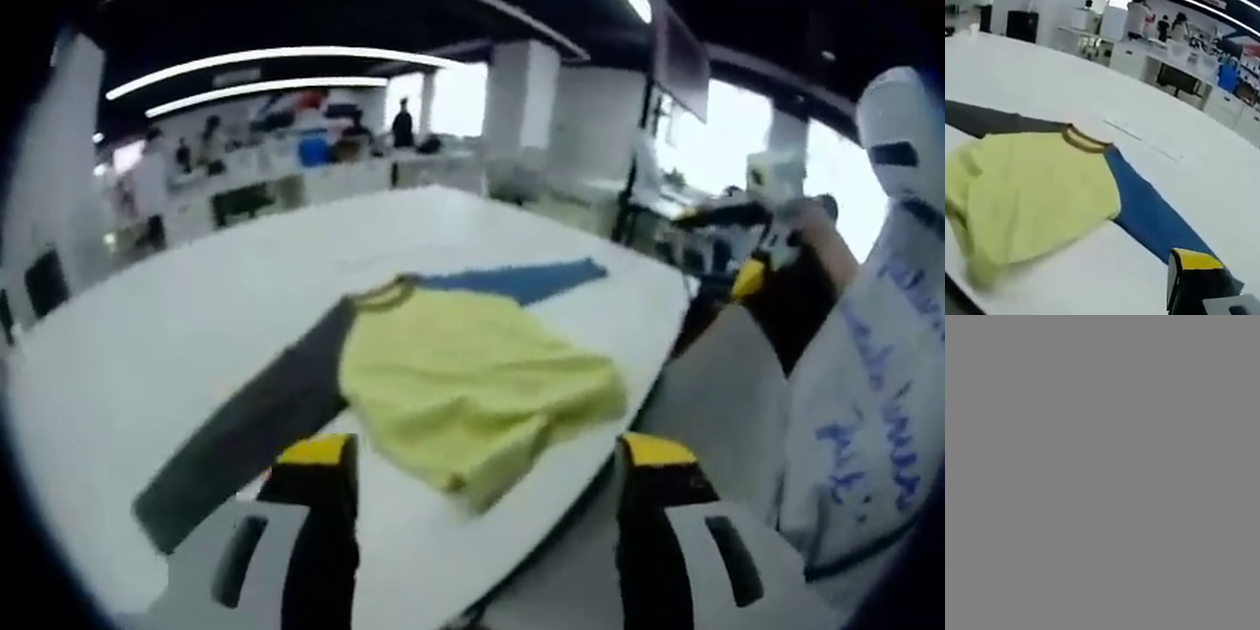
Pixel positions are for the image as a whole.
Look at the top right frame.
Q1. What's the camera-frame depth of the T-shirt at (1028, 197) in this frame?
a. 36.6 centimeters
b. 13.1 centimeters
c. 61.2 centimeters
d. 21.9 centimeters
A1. a. 36.6 centimeters

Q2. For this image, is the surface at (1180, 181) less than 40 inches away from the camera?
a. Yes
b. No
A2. a. Yes

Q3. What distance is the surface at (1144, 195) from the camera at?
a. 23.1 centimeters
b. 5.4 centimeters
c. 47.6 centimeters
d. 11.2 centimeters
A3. c. 47.6 centimeters

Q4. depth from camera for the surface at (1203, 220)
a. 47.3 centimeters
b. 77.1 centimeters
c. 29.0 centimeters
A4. a. 47.3 centimeters

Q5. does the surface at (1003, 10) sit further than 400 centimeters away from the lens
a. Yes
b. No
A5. b. No

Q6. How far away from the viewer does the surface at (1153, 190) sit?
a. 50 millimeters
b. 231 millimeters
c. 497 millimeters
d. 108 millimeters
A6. c. 497 millimeters

